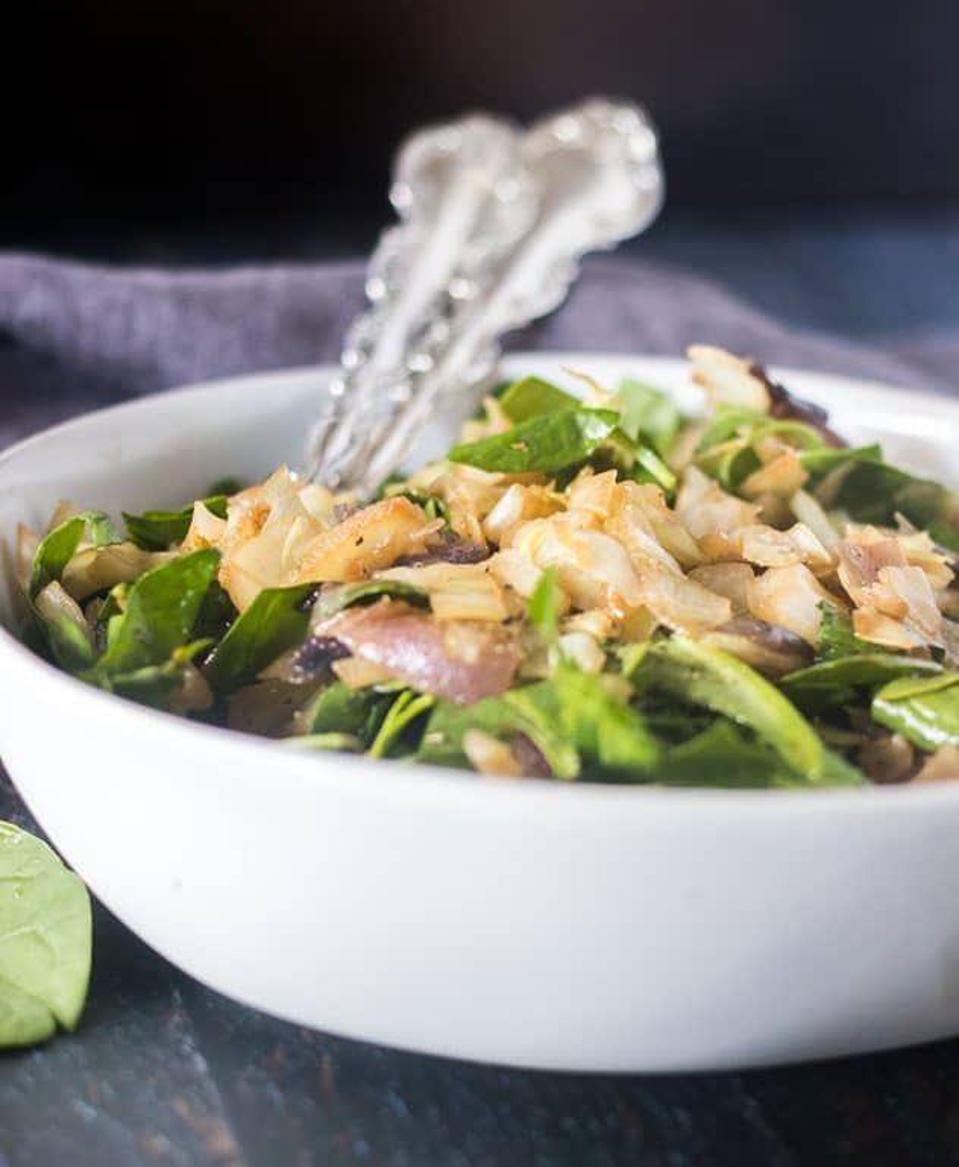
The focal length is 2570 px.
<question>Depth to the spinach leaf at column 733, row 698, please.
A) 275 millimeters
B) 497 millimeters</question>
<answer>B</answer>
